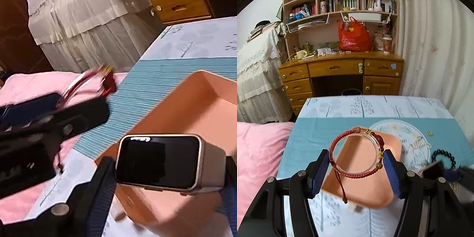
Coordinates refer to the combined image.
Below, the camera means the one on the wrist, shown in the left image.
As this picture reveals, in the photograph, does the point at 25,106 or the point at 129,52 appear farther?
the point at 129,52

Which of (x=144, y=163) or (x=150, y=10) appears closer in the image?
(x=144, y=163)

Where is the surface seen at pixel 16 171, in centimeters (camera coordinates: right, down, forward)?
(-4.4, 2.3, 9.7)

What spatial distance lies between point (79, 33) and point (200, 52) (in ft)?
4.74

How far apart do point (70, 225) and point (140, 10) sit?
1390 millimetres

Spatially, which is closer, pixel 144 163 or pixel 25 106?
pixel 144 163

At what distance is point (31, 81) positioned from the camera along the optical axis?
1426 mm

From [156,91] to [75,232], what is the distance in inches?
13.48

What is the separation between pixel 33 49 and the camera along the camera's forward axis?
3293 millimetres

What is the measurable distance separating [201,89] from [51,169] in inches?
9.86

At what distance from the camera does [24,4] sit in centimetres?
304.8

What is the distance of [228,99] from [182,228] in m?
0.17

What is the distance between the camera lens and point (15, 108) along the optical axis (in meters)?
0.19

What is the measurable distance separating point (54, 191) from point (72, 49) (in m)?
1.69

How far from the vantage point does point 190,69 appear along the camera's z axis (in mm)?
386

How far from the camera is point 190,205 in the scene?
18.9 cm

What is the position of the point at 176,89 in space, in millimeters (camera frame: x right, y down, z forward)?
(71, -36, 296)

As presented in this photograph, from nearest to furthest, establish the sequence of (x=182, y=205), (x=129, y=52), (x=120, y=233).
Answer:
(x=182, y=205) → (x=120, y=233) → (x=129, y=52)

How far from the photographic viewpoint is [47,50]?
2.36 m

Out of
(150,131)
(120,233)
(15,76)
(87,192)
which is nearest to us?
(87,192)

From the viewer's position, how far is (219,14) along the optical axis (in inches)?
40.95

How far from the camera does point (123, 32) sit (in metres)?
1.39

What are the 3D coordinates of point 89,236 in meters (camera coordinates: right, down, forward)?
(-0.011, 0.039, 0.074)
